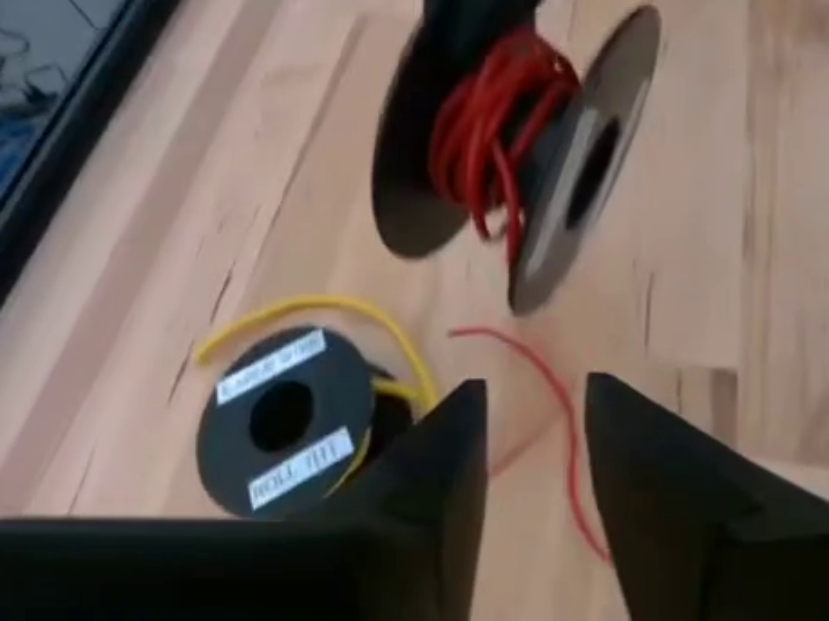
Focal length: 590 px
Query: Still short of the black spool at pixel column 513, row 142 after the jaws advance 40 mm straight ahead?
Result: No.
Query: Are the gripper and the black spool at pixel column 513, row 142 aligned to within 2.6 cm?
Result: No.
